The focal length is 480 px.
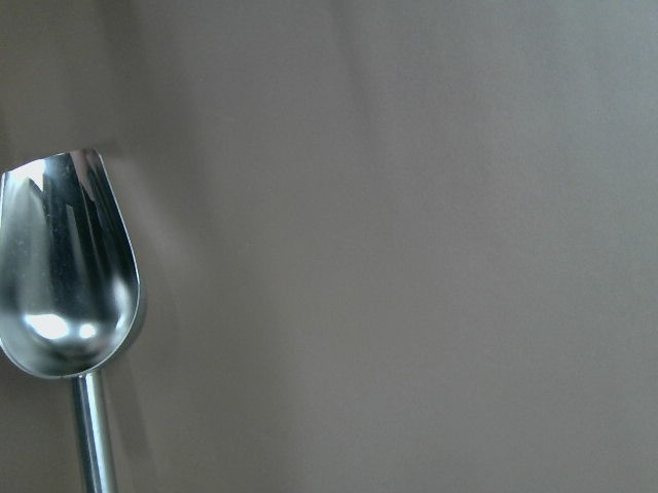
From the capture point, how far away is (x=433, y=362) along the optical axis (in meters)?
0.322

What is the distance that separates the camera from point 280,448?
1.086 ft

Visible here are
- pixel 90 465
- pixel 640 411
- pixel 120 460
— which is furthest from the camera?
pixel 120 460

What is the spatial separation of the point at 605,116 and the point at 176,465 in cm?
37.5

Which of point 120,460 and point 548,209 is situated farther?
point 120,460

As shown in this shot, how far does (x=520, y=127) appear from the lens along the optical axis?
0.311 metres

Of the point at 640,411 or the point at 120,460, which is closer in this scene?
the point at 640,411

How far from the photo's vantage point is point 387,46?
0.313 metres

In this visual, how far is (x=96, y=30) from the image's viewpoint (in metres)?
0.323

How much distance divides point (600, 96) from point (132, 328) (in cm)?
33.1

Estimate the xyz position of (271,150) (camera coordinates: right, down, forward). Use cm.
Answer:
(-3.9, -6.4, 32.1)

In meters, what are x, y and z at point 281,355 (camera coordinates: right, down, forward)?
(-0.034, 0.077, 0.328)

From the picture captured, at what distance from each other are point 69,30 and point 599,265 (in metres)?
0.391

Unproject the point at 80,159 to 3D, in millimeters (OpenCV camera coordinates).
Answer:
(-166, -57, 316)

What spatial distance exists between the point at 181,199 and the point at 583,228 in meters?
0.270

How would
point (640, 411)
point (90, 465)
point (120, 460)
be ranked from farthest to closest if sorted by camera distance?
point (120, 460) → point (640, 411) → point (90, 465)

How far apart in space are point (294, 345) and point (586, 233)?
20.8 cm

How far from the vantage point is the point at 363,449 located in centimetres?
32.8

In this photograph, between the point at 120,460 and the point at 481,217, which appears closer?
the point at 481,217

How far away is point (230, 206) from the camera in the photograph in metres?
0.324

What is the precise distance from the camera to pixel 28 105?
328mm

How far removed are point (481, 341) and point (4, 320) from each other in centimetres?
30.7

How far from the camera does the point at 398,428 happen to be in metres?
0.326
